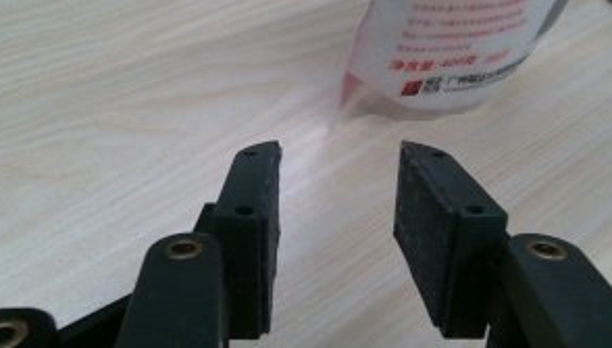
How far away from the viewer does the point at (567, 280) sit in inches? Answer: 3 inches
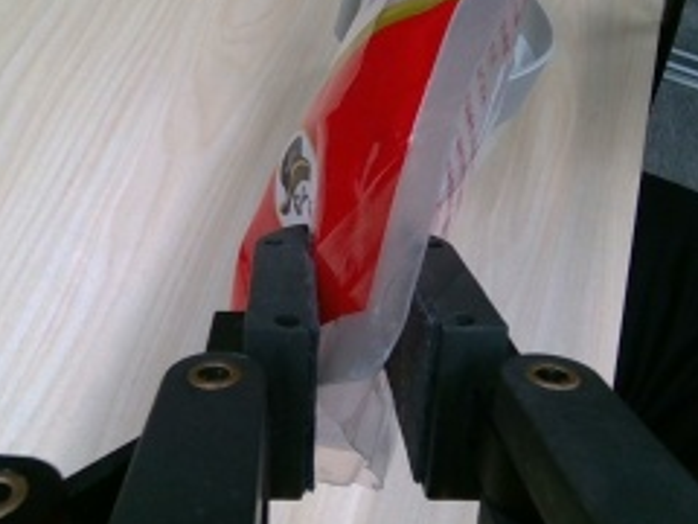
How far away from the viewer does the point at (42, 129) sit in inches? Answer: 13 inches
